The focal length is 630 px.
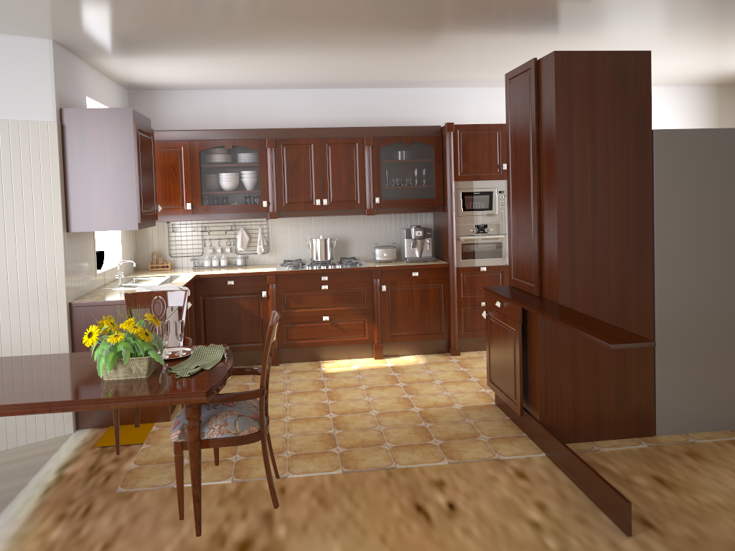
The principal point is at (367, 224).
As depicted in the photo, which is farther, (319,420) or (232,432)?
(319,420)

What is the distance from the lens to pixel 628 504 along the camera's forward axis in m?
2.60

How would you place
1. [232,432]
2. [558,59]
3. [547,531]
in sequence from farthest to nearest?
[558,59] > [547,531] > [232,432]

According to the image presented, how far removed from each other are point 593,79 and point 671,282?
1.23 meters

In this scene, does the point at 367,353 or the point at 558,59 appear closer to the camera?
the point at 558,59

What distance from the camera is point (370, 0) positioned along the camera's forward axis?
3296 millimetres

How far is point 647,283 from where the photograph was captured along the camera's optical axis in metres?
3.59

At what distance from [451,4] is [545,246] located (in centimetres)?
145

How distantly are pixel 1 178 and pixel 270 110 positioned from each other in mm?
2646

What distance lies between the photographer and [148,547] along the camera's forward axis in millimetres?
2653

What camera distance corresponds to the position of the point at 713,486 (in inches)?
119

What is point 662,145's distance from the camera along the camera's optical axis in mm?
3566

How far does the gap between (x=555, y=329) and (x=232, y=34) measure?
8.51 ft

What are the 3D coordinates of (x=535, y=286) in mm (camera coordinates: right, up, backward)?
(1005, -369, -3788)

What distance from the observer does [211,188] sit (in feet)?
17.8

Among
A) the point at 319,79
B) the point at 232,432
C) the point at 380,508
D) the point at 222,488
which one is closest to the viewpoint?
the point at 232,432

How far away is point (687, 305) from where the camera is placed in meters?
3.63

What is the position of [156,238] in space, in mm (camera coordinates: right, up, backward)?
(-1938, -127, -5837)

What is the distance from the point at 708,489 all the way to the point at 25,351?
3789mm

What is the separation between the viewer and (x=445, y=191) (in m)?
5.64

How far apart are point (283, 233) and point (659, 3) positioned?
12.1 ft

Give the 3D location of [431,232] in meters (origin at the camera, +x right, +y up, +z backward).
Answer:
(0.59, -0.07, -5.80)

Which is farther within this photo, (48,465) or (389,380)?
(389,380)
